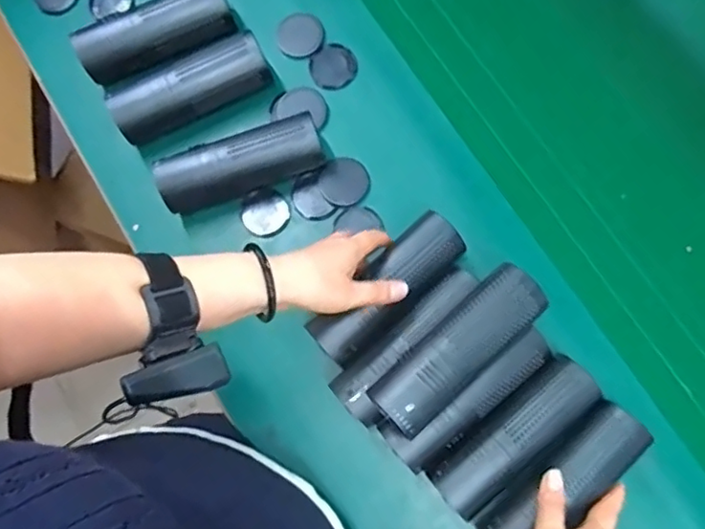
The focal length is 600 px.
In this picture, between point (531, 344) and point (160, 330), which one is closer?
point (160, 330)

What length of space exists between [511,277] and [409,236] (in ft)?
0.34

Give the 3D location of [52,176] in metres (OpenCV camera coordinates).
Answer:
(-0.515, -0.147, 1.064)

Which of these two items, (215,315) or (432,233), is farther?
(432,233)

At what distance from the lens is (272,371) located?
62.9cm

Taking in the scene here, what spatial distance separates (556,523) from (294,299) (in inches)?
10.40

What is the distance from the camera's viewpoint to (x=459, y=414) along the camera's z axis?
0.51 m

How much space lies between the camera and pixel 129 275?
0.40 meters

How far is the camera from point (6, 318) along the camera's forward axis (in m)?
0.35

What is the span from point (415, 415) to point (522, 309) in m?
0.12

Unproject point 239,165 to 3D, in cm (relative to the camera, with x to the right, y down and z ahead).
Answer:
(-10.8, -9.4, 59.7)

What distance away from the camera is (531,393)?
0.51 metres

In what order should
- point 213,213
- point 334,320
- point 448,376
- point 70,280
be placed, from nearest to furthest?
point 70,280 < point 448,376 < point 334,320 < point 213,213

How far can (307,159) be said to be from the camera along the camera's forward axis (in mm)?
611

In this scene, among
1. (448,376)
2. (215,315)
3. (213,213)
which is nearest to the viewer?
(215,315)

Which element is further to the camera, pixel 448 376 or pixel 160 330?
pixel 448 376

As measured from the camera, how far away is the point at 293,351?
24.82 inches

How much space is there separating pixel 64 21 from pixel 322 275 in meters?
0.47

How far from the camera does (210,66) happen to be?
626 mm

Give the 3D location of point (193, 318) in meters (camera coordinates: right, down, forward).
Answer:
(-0.109, 0.038, 0.415)

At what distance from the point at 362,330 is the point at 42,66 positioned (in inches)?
19.82

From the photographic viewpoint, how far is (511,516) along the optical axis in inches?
19.44

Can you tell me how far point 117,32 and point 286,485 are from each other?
49.1 cm
